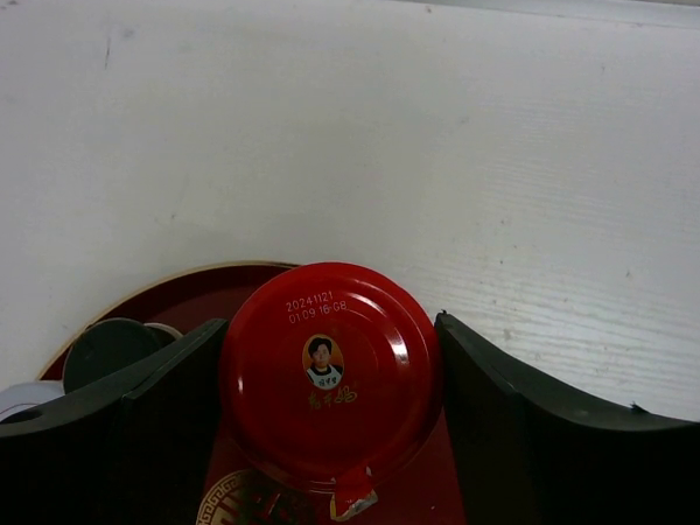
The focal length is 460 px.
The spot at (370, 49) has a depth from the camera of 12.1 inches.
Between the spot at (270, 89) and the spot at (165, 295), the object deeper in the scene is the spot at (270, 89).
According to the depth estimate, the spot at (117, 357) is 6.7 inches from the camera.
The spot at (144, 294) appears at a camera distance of 10.3 inches.
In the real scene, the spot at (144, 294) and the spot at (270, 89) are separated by 6.2 inches, point to point.
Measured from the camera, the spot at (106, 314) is 10.2 inches away.
